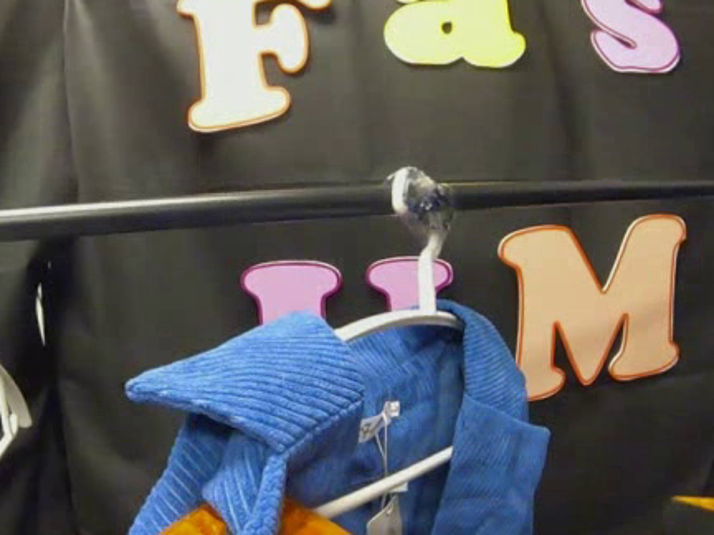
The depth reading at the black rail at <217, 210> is twenty-four centimetres.
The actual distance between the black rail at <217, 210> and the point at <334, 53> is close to sixty-one centimetres.
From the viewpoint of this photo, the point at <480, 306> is seventy-two centimetres away.
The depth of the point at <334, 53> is seventy-four centimetres.
